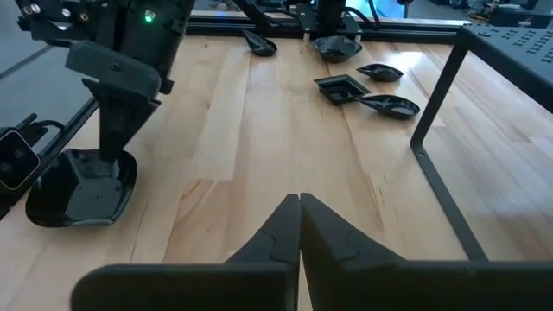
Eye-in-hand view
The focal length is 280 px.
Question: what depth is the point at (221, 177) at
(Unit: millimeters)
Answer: Somewhere near 288 millimeters.

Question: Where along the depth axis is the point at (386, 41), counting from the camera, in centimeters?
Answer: It's 59.5 centimeters away.

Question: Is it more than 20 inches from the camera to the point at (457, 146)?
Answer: no

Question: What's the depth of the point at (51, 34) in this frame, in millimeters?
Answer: Roughly 219 millimeters from the viewpoint.

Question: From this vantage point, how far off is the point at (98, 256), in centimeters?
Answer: Its depth is about 22.0 centimeters.

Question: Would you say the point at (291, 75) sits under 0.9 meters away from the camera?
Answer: yes

